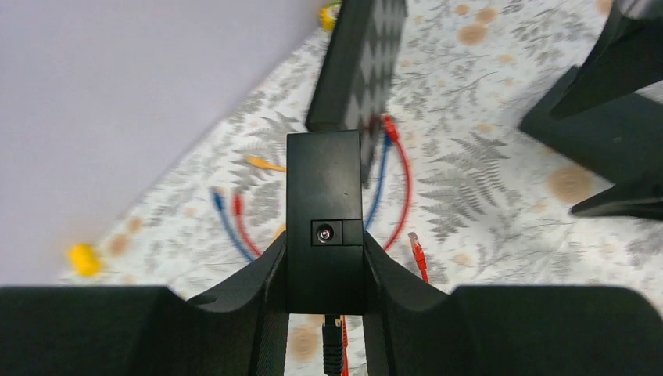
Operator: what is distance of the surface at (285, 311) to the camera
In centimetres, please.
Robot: 9.5 centimetres
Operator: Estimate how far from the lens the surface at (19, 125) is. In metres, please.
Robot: 0.390 metres
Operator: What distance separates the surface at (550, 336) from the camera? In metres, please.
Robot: 0.031 metres
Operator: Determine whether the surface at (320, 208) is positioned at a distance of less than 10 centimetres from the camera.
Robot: no
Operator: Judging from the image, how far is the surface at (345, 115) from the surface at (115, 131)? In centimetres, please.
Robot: 34.9 centimetres
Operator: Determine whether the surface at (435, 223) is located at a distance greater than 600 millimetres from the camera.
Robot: no
